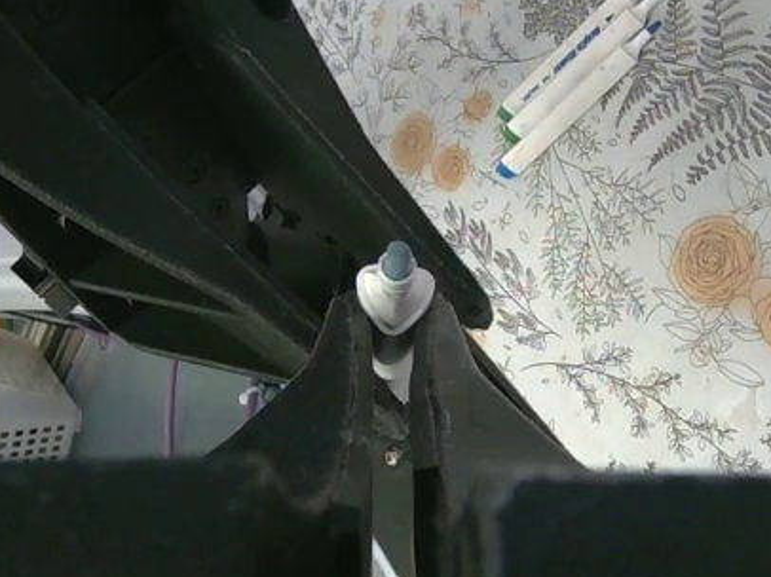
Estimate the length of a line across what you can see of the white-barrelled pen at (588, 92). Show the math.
Real span ≈ 11.0 cm
Edge pixels: (502, 176), (661, 23)
Apparent span = √((661 - 502)² + (176 - 23)²) = 221 px
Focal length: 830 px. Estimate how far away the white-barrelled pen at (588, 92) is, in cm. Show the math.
Depth = focal length · real span / apparent span = 830 · 11.0 / 221 = 41.3 cm
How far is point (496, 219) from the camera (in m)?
0.450
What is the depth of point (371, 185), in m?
0.164
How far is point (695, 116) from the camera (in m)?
0.372
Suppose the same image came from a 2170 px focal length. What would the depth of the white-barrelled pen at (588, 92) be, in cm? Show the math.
Depth = focal length · real span / apparent span = 2170 · 11.0 / 221 = 108.0 cm
